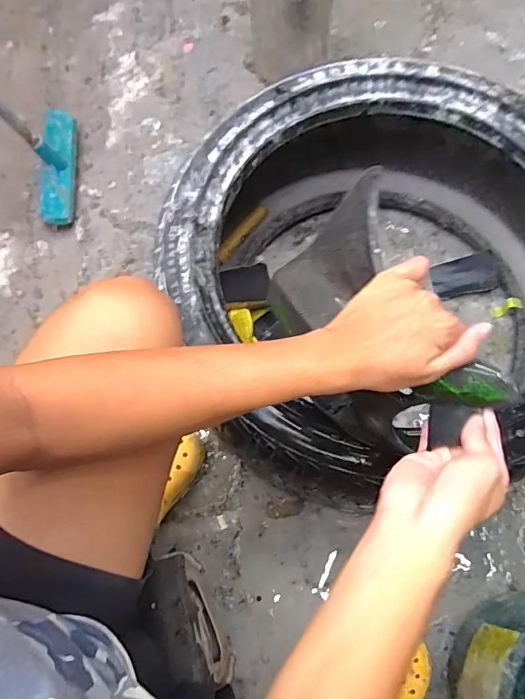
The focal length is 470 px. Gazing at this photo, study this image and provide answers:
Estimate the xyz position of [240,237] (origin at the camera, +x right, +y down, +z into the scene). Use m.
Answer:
(-0.035, -0.187, 0.937)

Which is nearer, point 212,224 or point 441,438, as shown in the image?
point 441,438

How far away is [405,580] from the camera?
261 millimetres

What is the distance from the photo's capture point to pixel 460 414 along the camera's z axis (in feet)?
1.190

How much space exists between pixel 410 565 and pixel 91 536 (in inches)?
10.03

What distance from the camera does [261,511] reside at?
0.759 metres

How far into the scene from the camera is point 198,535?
748 millimetres

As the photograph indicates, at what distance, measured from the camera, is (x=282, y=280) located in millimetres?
471

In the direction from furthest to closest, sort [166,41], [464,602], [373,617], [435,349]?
[166,41] → [464,602] → [435,349] → [373,617]

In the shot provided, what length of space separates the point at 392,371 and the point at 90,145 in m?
0.985

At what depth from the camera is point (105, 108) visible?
116.6 centimetres

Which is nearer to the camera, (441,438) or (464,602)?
(441,438)

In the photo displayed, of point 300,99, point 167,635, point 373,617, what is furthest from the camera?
point 300,99

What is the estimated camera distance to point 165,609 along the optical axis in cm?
49.9

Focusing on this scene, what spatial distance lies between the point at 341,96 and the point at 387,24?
596 millimetres

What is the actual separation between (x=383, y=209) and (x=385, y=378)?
0.712 metres

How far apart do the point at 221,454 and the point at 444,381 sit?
1.634ft

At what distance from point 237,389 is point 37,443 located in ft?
0.439

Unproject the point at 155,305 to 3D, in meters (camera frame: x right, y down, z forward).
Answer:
(-0.087, -0.029, 0.420)

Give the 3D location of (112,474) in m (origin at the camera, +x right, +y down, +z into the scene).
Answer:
(-0.121, 0.108, 0.382)

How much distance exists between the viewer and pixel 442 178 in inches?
38.68

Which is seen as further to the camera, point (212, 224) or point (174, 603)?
point (212, 224)

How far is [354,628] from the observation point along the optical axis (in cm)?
25.3
